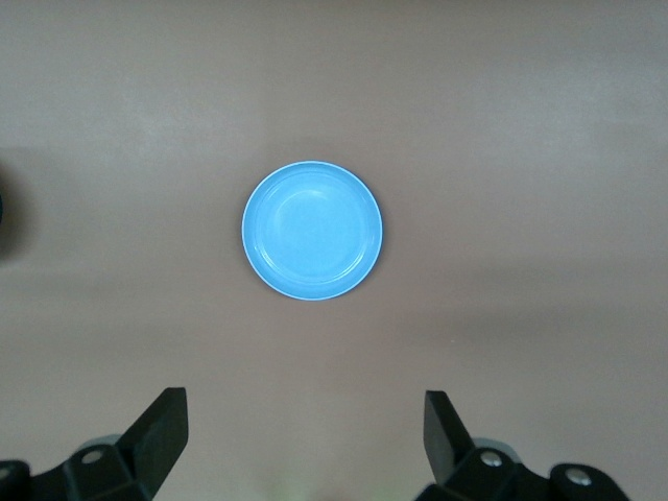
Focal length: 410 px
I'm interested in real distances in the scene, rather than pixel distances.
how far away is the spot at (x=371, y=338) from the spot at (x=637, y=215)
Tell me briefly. ~430 mm
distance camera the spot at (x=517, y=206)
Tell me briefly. Its depth is about 583 mm.
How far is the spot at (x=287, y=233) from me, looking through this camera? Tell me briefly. 588 mm.
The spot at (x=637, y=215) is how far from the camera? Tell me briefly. It's about 584 mm away.
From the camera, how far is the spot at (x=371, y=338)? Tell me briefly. It's 620 mm away.
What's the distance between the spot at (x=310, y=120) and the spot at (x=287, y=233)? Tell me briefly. Around 162 mm, point to point.
